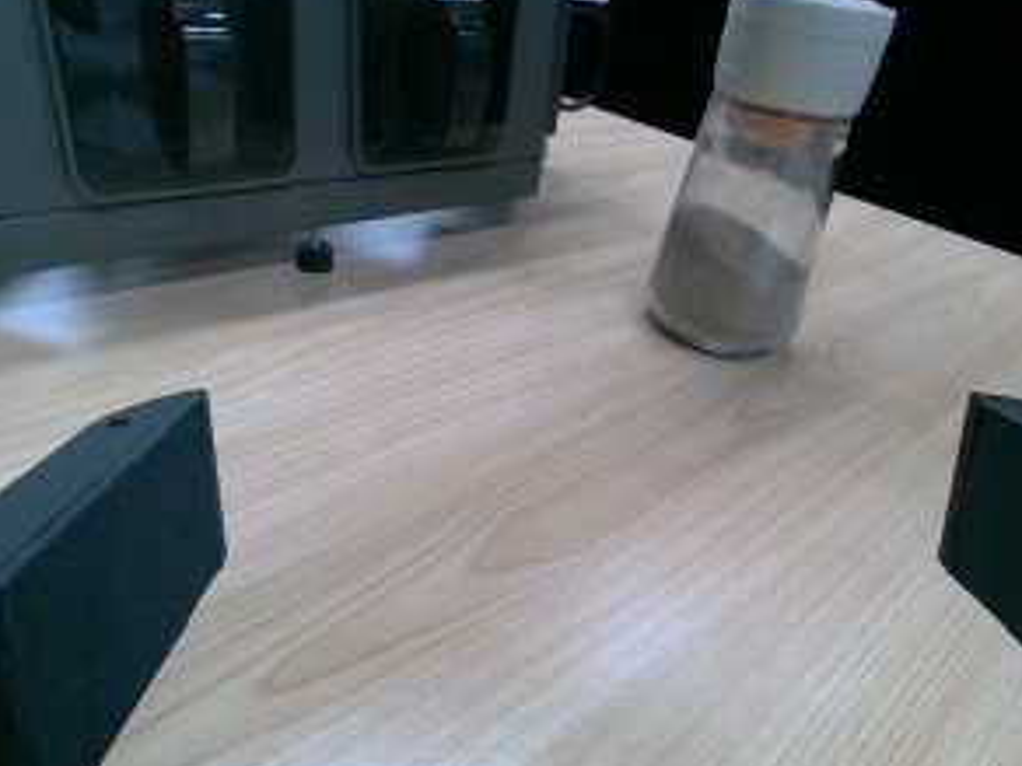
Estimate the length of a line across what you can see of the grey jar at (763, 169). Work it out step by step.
Physical size ≈ 5.6 cm
Endpoints: (694, 150), (832, 189)
Size in the image = √((832 − 694)² + (189 − 150)²) = 143 px
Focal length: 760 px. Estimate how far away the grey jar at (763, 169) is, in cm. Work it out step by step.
Depth = focal length × physical size ÷ size in the image = 760 × 5.6 ÷ 143 = 29.8 cm
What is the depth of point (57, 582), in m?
0.07
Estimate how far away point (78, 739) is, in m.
0.07
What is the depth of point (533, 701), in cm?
17.0
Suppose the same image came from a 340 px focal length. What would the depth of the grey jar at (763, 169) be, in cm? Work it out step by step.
Depth = focal length × physical size ÷ size in the image = 340 × 5.6 ÷ 143 = 13.3 cm
